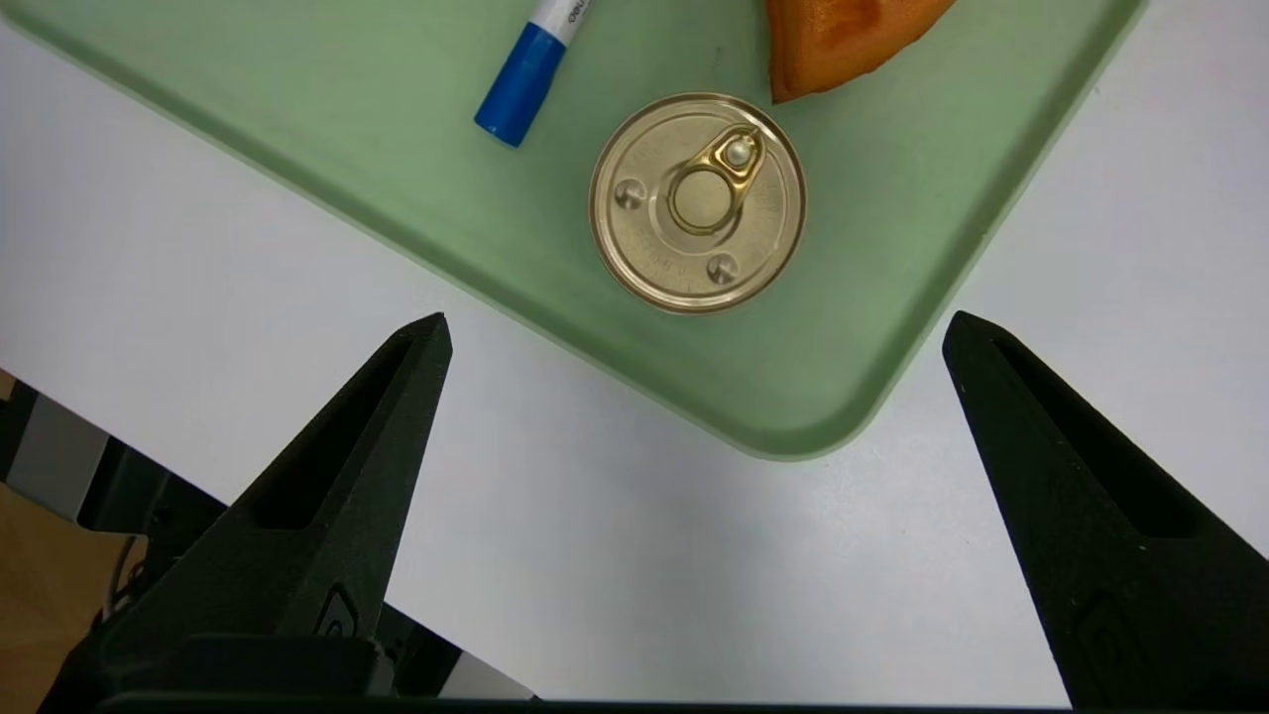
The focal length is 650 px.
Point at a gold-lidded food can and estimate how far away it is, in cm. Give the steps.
Position in the image: (698, 191)
Opposite edges: (697, 93), (697, 312)
Size in the image = 312 - 93 = 219 px
Actual size ≈ 6.5 cm
Distance = focal length × actual size / size in the image = 650 × 6.5 / 219 = 19.3 cm
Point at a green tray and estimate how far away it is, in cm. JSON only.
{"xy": [332, 87], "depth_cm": 24.1}
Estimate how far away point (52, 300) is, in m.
0.274
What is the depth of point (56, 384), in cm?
28.1
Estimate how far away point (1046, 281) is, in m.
0.219
